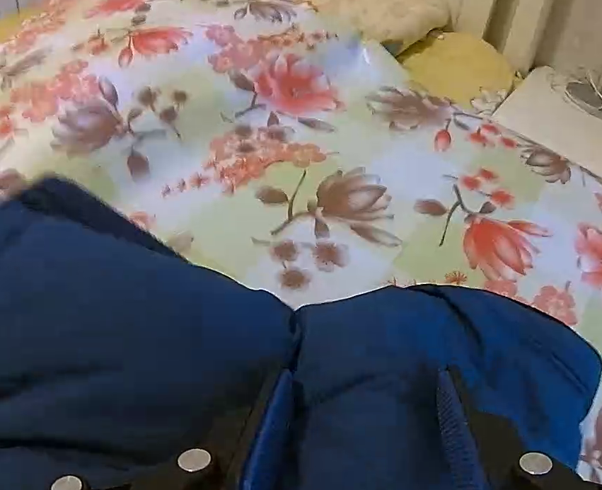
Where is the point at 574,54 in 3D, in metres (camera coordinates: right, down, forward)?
(0.601, -0.450, 0.785)

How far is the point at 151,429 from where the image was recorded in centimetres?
10.9

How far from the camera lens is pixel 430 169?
0.968ft

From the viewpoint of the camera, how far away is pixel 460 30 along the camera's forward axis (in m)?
0.904

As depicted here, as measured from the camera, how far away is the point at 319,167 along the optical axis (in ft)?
0.961

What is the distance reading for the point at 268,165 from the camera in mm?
294

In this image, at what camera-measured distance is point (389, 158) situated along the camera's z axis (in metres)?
0.302

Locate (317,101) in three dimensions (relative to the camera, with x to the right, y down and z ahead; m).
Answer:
(0.012, -0.120, 0.353)

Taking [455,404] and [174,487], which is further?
[455,404]

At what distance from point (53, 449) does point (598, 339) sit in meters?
0.261

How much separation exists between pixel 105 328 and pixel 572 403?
16.1 cm

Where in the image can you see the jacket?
(382,372)

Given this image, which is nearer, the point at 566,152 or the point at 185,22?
the point at 185,22

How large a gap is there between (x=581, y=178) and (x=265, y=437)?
1.090 feet

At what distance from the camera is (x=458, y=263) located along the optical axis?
9.38 inches

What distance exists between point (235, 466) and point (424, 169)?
0.845 feet

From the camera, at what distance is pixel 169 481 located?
7.1cm
